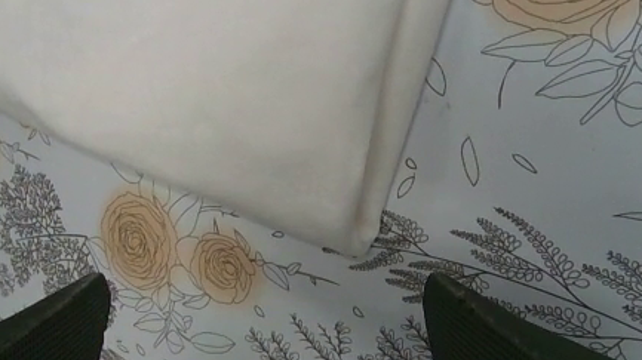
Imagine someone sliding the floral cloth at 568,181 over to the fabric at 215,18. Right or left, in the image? left
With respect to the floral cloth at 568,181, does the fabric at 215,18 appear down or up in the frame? up
